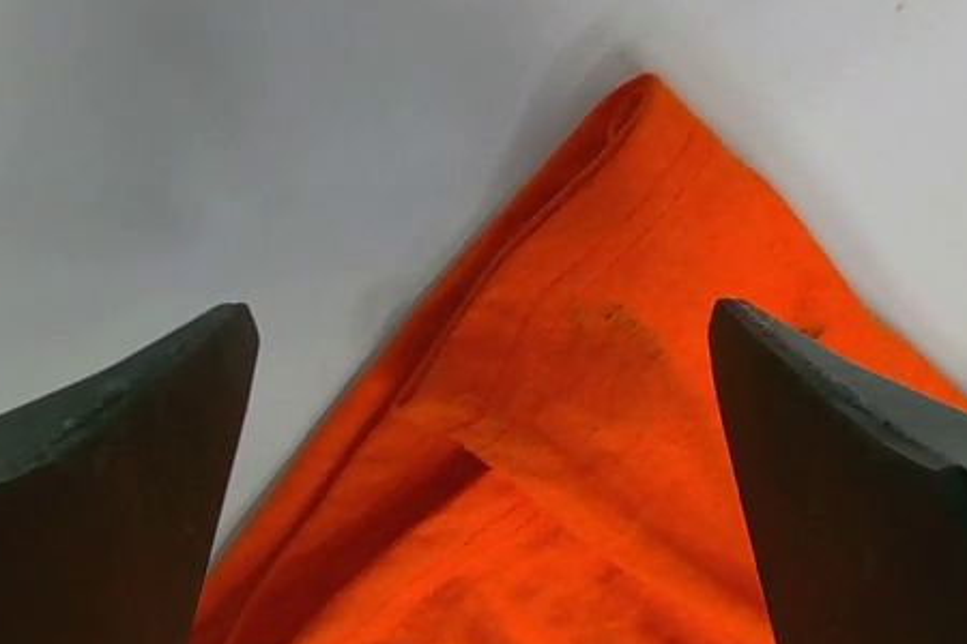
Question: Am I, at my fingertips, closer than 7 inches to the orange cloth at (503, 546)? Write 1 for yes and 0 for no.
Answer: 1

